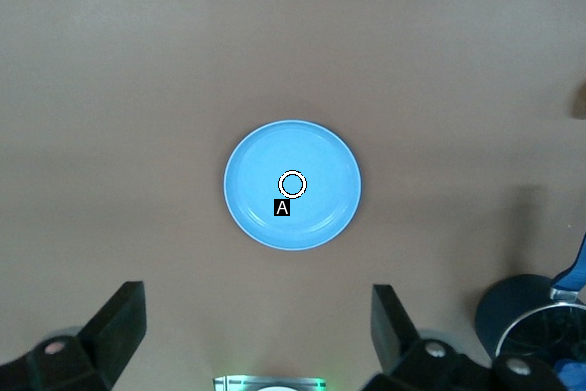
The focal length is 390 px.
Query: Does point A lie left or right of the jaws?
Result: I'm going with right.
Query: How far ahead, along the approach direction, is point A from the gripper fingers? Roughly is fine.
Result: 42 cm along the approach axis.
